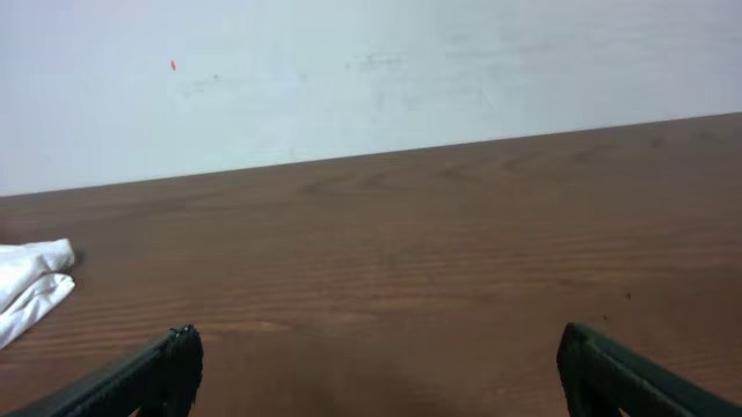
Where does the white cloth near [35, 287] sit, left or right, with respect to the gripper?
left
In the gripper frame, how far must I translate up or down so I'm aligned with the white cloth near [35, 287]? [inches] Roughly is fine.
down: 6 in
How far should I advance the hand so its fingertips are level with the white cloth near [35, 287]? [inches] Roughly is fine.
8 in
